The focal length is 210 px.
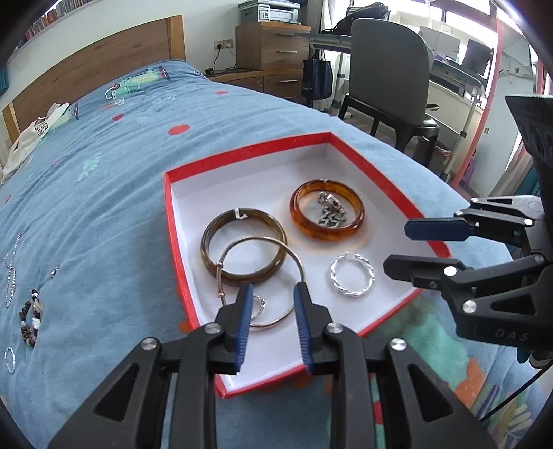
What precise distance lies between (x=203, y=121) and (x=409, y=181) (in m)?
0.378

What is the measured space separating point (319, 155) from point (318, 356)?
242 millimetres

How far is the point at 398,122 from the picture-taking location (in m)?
0.686

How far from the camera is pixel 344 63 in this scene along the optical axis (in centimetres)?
122.7

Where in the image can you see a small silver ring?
[259,305]

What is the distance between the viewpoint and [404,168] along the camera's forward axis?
26.9 centimetres

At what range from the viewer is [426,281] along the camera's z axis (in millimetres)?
94

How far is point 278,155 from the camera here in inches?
9.29

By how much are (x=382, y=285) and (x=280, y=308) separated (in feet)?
0.292

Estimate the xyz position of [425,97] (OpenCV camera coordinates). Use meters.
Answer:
(0.610, -0.544, 0.557)

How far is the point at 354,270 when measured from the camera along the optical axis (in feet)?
0.557

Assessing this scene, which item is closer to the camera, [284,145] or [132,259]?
[132,259]

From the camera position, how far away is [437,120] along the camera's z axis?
906 millimetres

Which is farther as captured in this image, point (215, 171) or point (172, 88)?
point (172, 88)

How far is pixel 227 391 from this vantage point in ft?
0.293

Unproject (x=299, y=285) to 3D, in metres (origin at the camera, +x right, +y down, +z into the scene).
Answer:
(0.014, 0.030, 0.114)

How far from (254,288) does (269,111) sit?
363 millimetres

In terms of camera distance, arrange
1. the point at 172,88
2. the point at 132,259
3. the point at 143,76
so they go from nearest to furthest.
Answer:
the point at 132,259, the point at 172,88, the point at 143,76
